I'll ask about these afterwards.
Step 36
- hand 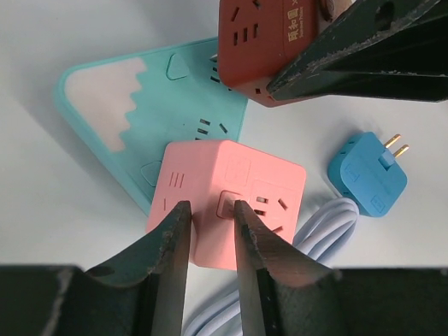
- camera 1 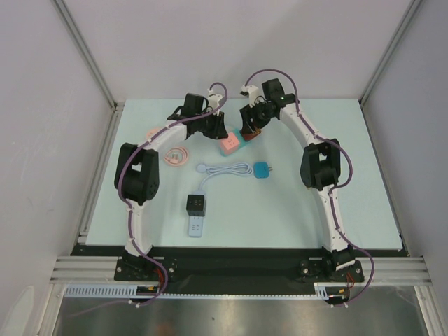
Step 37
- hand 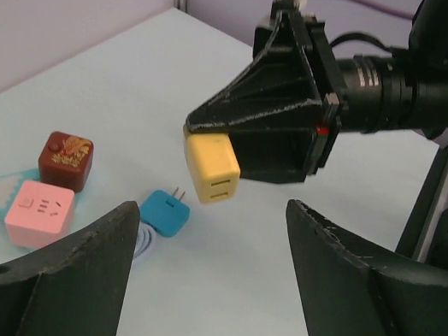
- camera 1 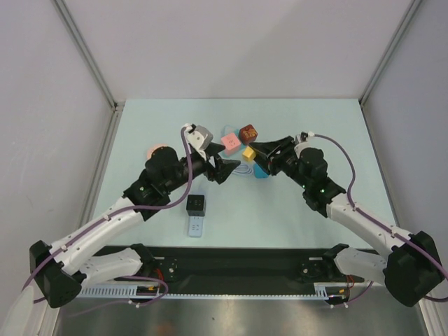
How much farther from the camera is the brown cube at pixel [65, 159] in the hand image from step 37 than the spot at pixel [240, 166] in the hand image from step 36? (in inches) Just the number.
10.1
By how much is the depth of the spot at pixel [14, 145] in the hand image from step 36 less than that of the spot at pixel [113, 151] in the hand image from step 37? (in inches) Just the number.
13.5
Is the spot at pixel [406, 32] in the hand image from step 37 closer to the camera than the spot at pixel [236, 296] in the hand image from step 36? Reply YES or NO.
NO
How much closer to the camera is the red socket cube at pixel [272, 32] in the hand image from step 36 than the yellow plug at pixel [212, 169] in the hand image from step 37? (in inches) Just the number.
1.7
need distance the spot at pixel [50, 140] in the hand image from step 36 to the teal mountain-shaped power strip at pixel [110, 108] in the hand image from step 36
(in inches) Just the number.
2.3
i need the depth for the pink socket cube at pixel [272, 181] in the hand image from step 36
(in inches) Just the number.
6.6
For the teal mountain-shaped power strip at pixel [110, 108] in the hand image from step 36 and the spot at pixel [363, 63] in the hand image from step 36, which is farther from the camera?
teal mountain-shaped power strip at pixel [110, 108] in the hand image from step 36
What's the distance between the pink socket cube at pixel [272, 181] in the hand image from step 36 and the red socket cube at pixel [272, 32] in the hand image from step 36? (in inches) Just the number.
2.8
